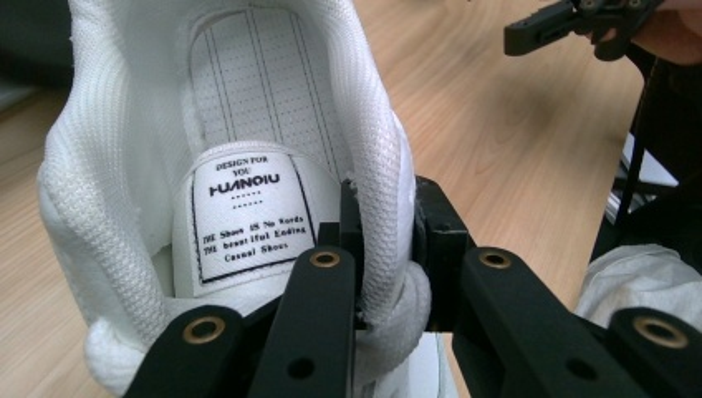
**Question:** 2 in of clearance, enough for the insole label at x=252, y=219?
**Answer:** yes

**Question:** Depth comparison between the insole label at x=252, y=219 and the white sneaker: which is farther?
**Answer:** the white sneaker

